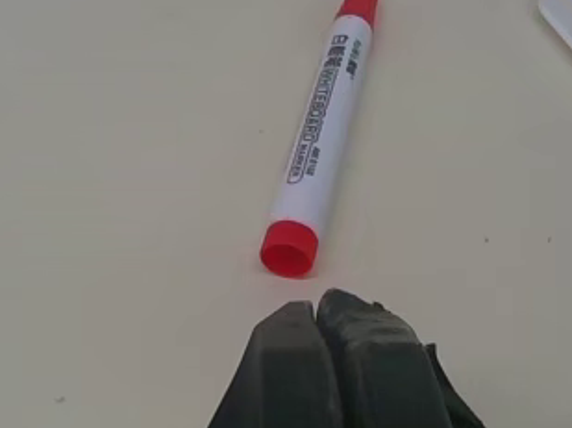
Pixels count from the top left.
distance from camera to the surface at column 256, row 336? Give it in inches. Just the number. 3.3
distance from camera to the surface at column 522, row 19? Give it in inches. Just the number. 10.8
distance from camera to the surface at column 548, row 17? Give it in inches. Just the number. 10.6
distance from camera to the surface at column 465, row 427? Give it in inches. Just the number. 2.7
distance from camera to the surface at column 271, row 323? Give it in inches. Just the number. 3.4
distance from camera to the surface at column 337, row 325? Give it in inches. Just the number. 3.3
